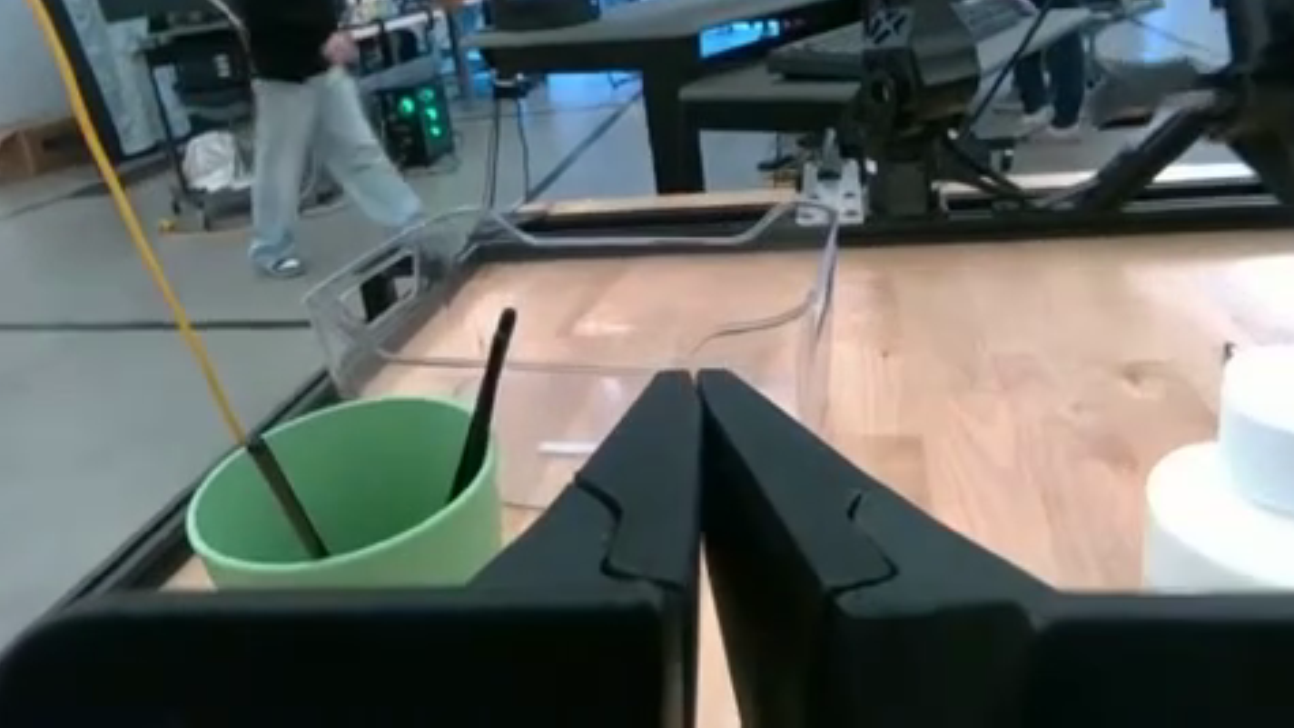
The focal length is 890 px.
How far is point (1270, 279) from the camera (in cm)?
55.8
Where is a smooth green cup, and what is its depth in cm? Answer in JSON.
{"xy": [366, 453], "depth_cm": 28.8}
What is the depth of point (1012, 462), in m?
0.41
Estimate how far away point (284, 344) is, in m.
2.85
